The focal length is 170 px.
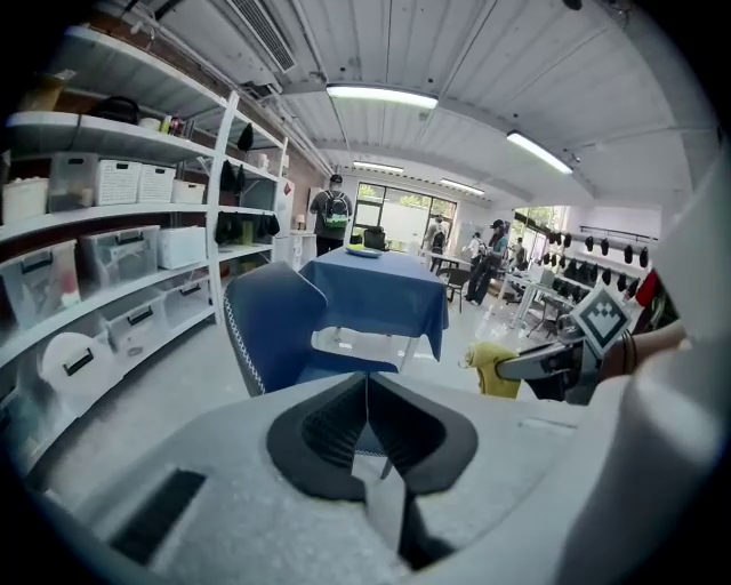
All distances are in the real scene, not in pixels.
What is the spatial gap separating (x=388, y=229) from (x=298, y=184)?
2722mm

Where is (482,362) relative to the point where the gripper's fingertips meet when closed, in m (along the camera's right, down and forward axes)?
(0.161, 0.052, 0.100)

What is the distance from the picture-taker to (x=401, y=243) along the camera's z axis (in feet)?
16.401

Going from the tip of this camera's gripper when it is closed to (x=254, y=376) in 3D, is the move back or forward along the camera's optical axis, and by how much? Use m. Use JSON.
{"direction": "forward", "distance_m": 0.153}

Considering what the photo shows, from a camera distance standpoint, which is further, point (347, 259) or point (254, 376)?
point (347, 259)

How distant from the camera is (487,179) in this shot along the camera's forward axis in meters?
3.338

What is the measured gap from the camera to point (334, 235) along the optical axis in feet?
7.533

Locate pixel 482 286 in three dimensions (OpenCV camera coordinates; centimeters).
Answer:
(228.6, -7.3, 300.4)

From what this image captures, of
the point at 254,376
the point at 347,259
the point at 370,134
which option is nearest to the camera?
the point at 254,376

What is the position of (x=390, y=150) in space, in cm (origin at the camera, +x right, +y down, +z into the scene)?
(54.5, -316.3, 324.8)

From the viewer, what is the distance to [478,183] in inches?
141.14

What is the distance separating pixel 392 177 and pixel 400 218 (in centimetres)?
123.2

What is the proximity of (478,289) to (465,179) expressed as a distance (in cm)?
295.3

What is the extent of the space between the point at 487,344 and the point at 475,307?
3.267 meters

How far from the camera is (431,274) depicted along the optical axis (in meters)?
0.854

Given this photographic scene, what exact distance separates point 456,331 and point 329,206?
2.292 m

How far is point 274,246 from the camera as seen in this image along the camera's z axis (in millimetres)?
2074

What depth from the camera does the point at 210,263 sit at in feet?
3.638

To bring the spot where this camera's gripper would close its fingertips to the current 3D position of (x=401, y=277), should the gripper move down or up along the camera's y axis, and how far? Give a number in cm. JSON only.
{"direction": "up", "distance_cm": 10.8}

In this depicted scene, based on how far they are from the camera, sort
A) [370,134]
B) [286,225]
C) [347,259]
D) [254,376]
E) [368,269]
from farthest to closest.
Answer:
[370,134] > [286,225] > [347,259] > [368,269] > [254,376]

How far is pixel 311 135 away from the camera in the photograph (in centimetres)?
290.6

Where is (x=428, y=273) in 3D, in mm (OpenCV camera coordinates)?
(335, -87, 884)

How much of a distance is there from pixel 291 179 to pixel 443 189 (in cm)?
412.0

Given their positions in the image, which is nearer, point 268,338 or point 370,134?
point 268,338

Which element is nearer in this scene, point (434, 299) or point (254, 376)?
point (254, 376)

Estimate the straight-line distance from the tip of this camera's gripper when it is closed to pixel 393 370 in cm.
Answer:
64.4

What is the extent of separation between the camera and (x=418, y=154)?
325.4 centimetres
